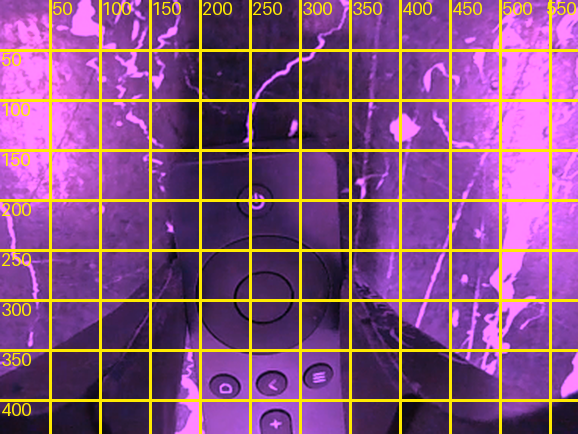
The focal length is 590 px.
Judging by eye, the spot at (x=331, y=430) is 15.3 centimetres from the camera.
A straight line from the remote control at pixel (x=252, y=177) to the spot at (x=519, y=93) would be 6.7 centimetres long.
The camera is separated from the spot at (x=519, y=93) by 14.2 centimetres.
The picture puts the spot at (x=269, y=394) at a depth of 14.8 centimetres.
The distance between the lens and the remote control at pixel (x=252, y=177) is 12.9 centimetres.
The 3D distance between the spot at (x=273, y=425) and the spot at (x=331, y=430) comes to 1.5 centimetres.
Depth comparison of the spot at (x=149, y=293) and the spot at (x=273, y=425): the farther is the spot at (x=273, y=425).
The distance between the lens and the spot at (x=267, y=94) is 13.5 centimetres.
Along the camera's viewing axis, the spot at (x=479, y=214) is 15.3 centimetres out.
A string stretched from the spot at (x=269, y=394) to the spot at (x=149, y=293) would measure 4.4 centimetres.
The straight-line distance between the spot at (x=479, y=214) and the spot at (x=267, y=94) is 6.3 centimetres.
